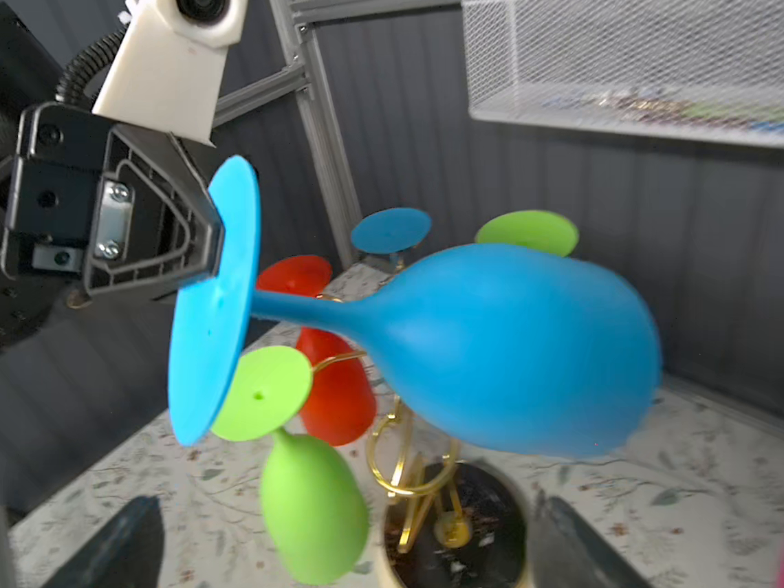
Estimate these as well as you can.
- Euclidean distance to the bowl seen at (498,349) from fingertips: 80 millimeters
